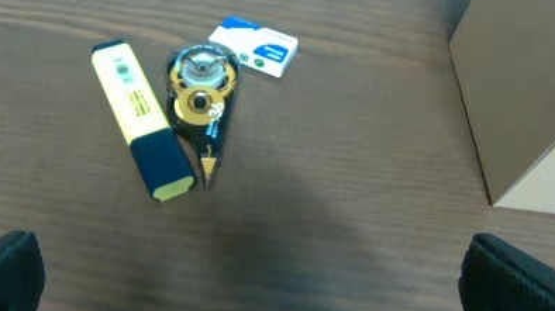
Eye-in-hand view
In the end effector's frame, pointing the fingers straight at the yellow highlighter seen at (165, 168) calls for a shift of 4.2 centimeters to the left and 6.5 centimeters down.
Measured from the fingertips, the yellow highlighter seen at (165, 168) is 14.6 centimeters away.
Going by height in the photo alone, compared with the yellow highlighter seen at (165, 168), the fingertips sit lower.
